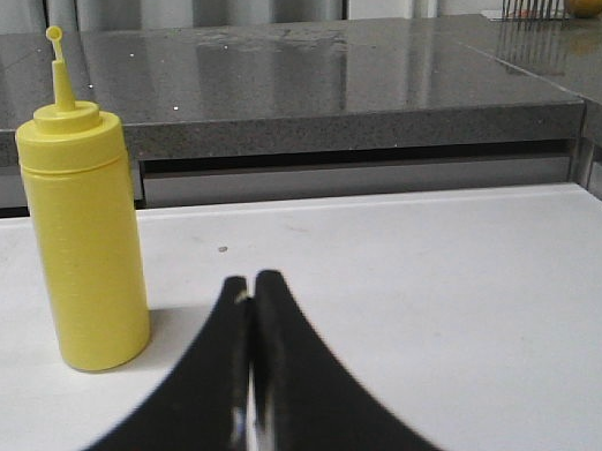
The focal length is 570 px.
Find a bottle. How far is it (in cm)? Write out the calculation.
Location: (85, 232)
Edges: (29, 209), (132, 187)
Apparent size = √((132 − 29)² + (209 − 187)²) = 105 px
True size ≈ 6.2 cm
Depth = focal length × true size ÷ apparent size = 570 × 6.2 ÷ 105 = 33.7 cm
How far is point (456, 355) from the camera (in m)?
0.39
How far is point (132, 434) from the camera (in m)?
0.06
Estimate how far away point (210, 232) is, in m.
0.56
